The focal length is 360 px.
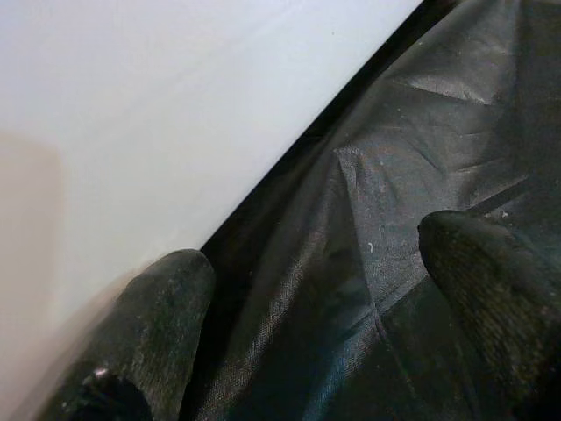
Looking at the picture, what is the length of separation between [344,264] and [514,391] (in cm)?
8.1

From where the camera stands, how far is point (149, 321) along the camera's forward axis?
0.065 metres

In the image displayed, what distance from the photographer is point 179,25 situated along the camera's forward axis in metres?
0.094

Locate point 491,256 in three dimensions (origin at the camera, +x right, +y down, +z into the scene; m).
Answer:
(0.041, 0.010, 0.070)

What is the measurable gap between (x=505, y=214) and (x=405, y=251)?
0.062 meters

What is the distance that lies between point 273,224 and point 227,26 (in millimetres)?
74

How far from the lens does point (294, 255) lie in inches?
5.42

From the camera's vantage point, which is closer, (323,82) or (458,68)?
(323,82)

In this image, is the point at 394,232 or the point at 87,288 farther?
the point at 394,232

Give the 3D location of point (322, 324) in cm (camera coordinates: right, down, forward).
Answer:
(1.5, 4.3, 12.8)

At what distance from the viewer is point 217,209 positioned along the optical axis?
0.111 m

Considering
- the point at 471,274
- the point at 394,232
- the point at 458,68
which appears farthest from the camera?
the point at 458,68

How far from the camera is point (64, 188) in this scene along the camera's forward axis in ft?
0.247

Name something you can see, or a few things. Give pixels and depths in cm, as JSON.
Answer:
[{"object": "white panel", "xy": [131, 106], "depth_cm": 8.6}]

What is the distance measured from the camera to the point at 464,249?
0.078 meters

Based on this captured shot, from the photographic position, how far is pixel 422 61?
218 mm

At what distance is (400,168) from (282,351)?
0.350 ft

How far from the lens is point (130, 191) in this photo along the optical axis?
8.5 cm
